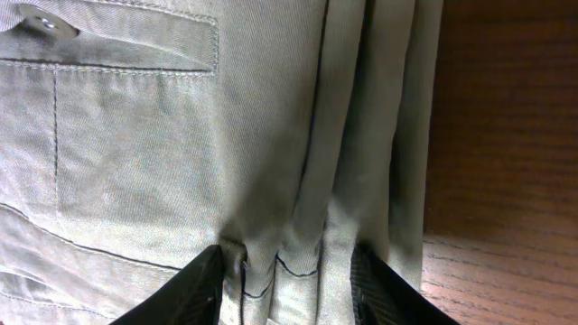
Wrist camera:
Depth of the small metal button at 37,21 from the viewer in cm? A rough figure will do. Tell me briefly. -> About 8 cm from the camera.
Depth of pixel 109,212 from the viewer in cm? A rough figure will do. Tell me briefly. -> About 10 cm from the camera.
Depth of pixel 279,207 from the viewer in cm? A rough figure will do. Tell me briefly. -> About 9 cm from the camera.
